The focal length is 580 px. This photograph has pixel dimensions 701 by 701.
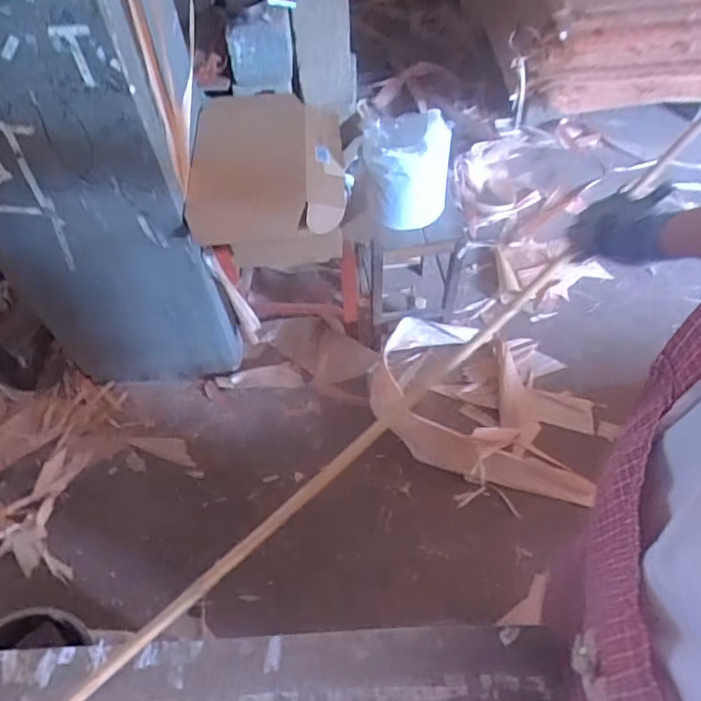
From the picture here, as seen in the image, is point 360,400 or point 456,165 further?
point 456,165

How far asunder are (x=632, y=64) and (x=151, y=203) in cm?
200.7

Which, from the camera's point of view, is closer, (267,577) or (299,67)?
(267,577)

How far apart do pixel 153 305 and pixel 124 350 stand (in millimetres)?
198

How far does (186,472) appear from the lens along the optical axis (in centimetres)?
147.4

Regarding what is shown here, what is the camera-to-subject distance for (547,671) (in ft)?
1.884

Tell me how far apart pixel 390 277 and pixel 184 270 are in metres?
0.749

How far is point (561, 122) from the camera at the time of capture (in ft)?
8.000

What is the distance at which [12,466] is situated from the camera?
5.006 feet

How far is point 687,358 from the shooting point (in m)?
0.323

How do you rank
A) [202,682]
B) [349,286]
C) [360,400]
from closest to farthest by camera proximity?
[202,682]
[360,400]
[349,286]

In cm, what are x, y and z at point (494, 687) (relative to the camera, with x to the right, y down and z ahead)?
(14.1, 32.9, 56.4)

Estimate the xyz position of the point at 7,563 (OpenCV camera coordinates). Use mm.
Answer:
(-806, 501, 1356)

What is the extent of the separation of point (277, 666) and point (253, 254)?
837mm

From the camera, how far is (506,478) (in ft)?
4.544

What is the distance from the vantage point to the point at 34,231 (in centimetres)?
116.3

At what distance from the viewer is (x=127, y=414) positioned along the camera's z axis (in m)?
1.596

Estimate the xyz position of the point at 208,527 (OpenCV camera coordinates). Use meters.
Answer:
(-0.340, 0.423, 1.382)

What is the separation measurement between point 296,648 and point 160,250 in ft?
2.938

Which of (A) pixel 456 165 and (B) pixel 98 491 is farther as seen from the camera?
(A) pixel 456 165

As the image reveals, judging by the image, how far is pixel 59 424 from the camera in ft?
5.166

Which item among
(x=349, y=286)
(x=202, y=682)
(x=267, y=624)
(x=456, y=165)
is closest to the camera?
(x=202, y=682)

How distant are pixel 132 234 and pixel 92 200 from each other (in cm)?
10.4
